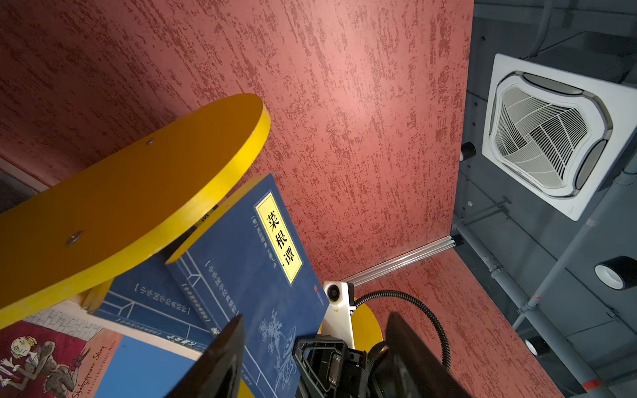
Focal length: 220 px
Should the navy book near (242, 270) go left or right, in this view, to end up in line with the gripper?
Answer:
Right
Measured from the camera's view, what's the offset of the navy book near (242, 270) from the yellow label near (268, 213) in left/right, up/down and forward/back?
Answer:
Left 1.5 centimetres; down 4.3 centimetres; back 3.5 centimetres
